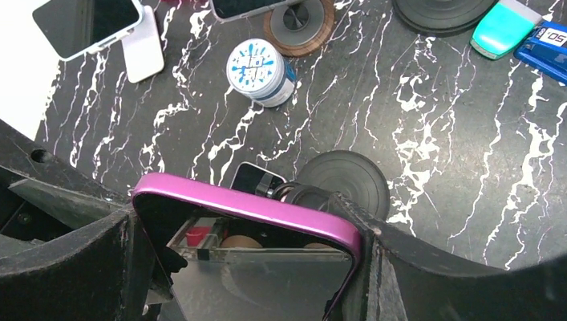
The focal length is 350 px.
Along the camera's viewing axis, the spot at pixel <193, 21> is 50.0 centimetres out.
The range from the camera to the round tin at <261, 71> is 38.4 centimetres.
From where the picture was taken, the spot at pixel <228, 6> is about 38.0 centimetres away.
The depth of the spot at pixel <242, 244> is 11.4 centimetres.
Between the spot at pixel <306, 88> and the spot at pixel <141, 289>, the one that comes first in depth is the spot at pixel <141, 289>.
